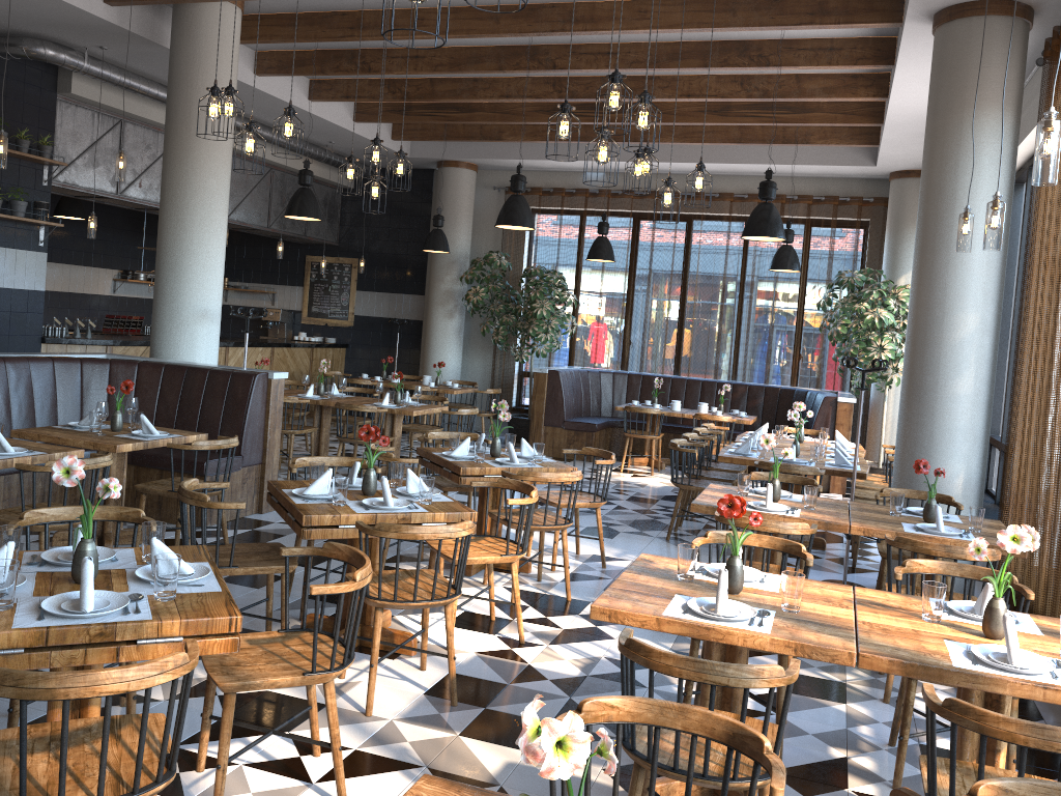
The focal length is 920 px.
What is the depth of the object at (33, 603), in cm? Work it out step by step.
Edge pixels: (16, 596), (151, 587)
True size ≈ 39.1 cm
Size in pixels = √((151 − 16)² + (596 − 587)²) = 135 px
Depth = focal length × true size ÷ size in pixels = 920 × 39.1 ÷ 135 = 266.5 cm
